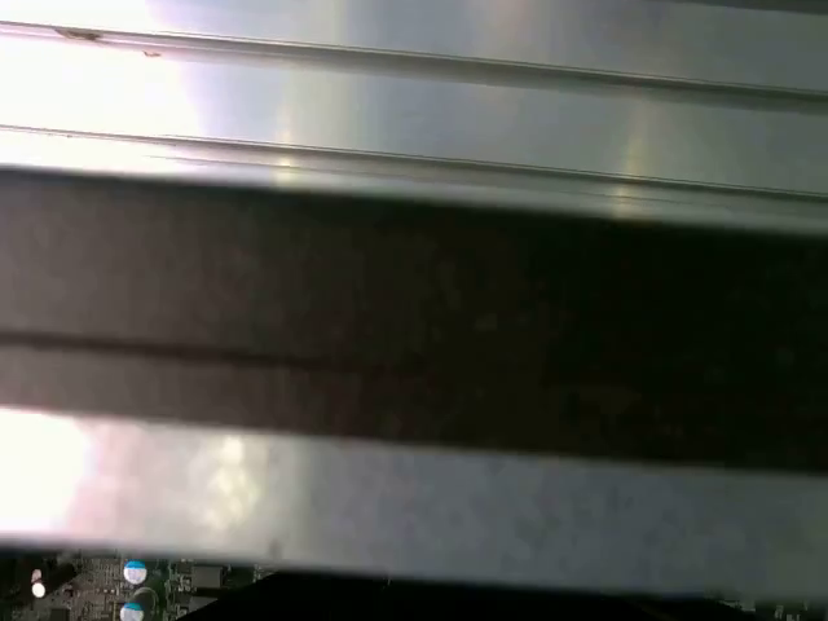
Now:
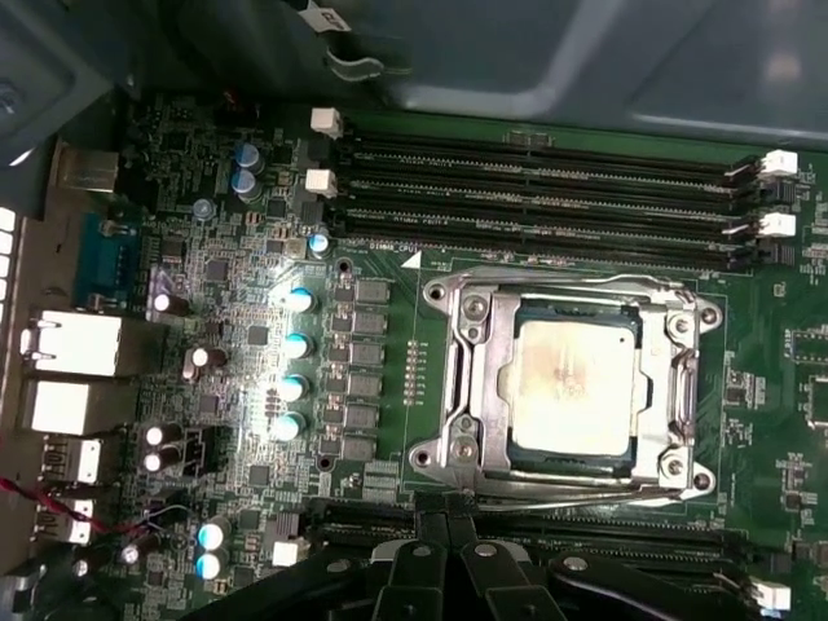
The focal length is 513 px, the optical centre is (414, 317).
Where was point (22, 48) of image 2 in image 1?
out of view
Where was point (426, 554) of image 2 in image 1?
on the gripper
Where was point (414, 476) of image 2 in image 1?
out of view
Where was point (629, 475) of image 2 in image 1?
out of view
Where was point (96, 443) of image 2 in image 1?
out of view
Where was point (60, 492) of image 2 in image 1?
out of view
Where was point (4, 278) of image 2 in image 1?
out of view
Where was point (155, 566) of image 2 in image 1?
out of view
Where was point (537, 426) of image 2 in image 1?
out of view
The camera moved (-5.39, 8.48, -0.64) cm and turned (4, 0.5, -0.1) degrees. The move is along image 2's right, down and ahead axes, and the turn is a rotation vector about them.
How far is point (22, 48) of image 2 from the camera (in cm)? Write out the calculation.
In image 1: out of view, so can't triangulate
Depth by eye ≈ 10.6 cm
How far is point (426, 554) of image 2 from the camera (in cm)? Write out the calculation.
In image 1: it moves with the camera, so can't triangulate
Depth by eye ≈ 10.7 cm
